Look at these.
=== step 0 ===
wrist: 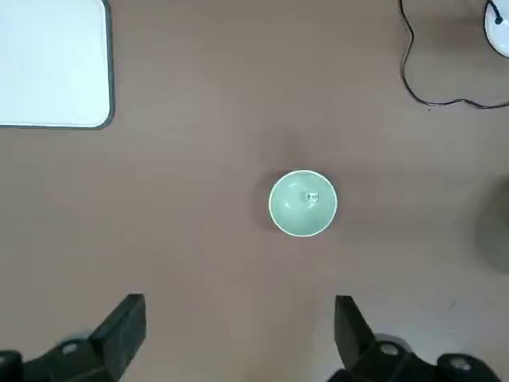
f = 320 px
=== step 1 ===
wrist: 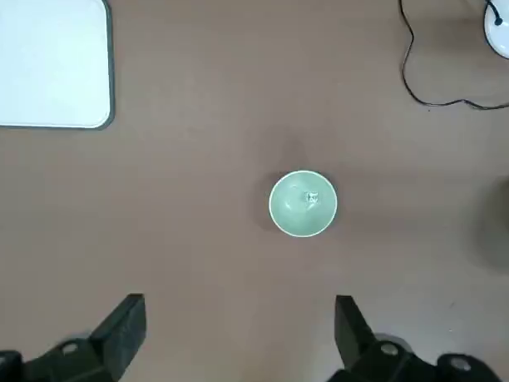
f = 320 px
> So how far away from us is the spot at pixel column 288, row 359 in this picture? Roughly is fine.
675 millimeters
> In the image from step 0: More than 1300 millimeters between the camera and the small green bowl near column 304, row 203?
No
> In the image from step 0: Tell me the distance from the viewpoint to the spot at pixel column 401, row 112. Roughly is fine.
593 millimeters
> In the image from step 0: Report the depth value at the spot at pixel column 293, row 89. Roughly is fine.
593 millimeters
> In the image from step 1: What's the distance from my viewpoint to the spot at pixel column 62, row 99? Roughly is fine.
606 millimeters
